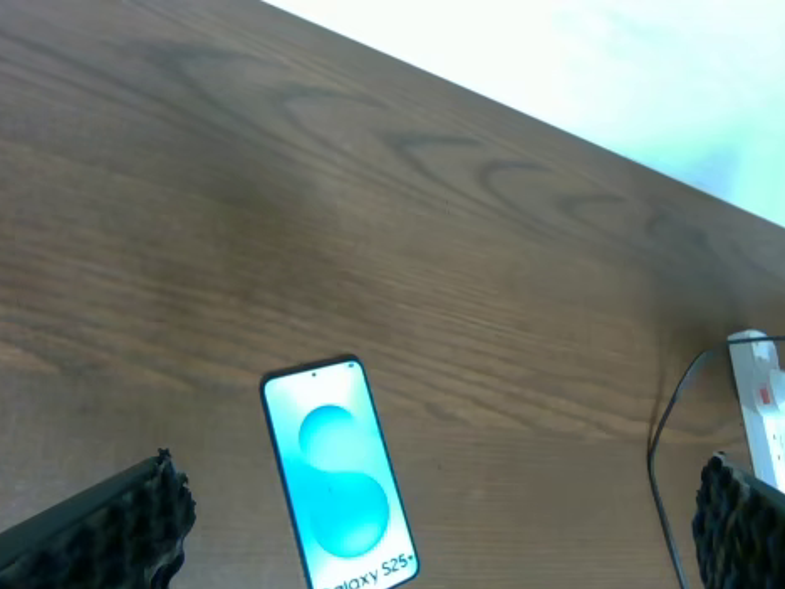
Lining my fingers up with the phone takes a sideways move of 0.072 m to the left.
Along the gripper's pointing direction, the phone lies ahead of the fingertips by 0.202 m.
